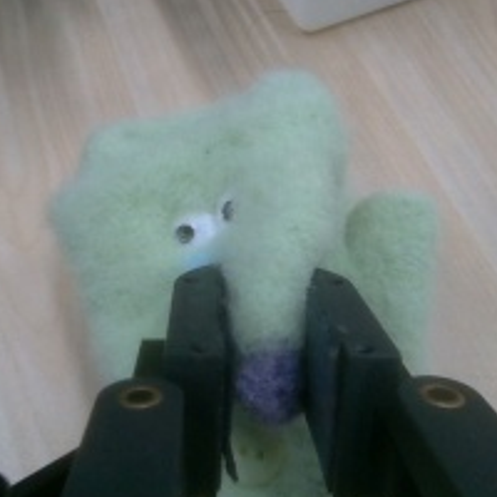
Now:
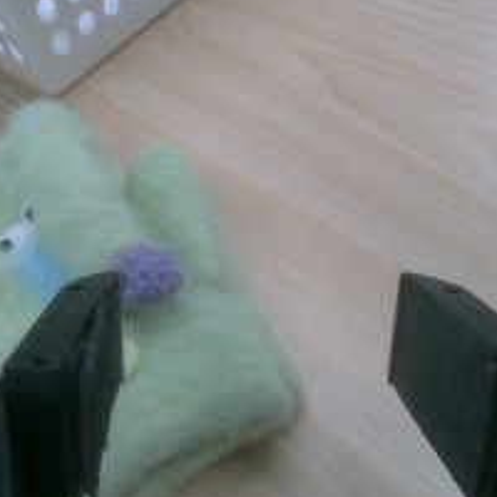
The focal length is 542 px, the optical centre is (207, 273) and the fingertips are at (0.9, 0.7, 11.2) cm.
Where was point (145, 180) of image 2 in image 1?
[380, 233]
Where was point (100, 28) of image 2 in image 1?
out of view
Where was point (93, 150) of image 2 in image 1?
[337, 177]
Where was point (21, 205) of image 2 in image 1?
[222, 194]
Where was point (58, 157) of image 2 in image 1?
[292, 166]
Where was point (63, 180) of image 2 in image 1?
[279, 198]
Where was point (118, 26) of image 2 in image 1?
out of view
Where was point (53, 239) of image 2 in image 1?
[236, 263]
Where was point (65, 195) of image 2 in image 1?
[271, 219]
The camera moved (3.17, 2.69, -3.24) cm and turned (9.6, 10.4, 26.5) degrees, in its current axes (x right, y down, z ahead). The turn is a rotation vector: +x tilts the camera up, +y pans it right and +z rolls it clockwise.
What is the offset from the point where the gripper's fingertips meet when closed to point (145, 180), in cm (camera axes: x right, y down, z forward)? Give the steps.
In image 1: (380, 233)
Lens distortion: small
With the camera's turn undone = (380, 233) rotated by (-9.6, -10.4, -26.5) degrees = (265, 273)
Disparity in x = 265 - 145 = 120 px
Pixels from centre = 265 - 207 = 58 px
Depth = (focal length * move right - pixels from centre * move ahead) / disparity = (542 * 3.17 - 58 * (-3.24)) / 120 = (1718.14 - (-187.92)) / 120 = 1906.06 / 120 = 15.9 cm
Right of the camera = (x - centre x) * depth / focal length = (145 - 207) * 15.9 / 542 = -1.8 cm
Down from the camera = (y - centre y) * depth / focal length = (180 - 273) * 15.9 / 542 = -2.7 cm
Offset = (right, down, depth) - fingertips = (-1.8, -2.7, 15.9) - (0.9, 0.7, 11.2) = (-2.7, -3.4, 4.7) cm
Is that point where the fingertips would close? no
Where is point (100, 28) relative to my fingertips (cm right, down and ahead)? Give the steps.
In image 1: out of view, so can't triangulate
Estimated depth: about 23.7 cm
Right of the camera = (x - centre x) * depth / focal length = (100 - 207) * 23.7 / 542 = -4.7 cm
Down from the camera = (y - centre y) * depth / focal length = (28 - 273) * 23.7 / 542 = -10.7 cm
Offset = (right, down, depth) - fingertips = (-4.7, -10.7, 23.7) - (0.9, 0.7, 11.2) = (-5.6, -11.4, 12.5) cm
Is that point where the fingertips would close? no
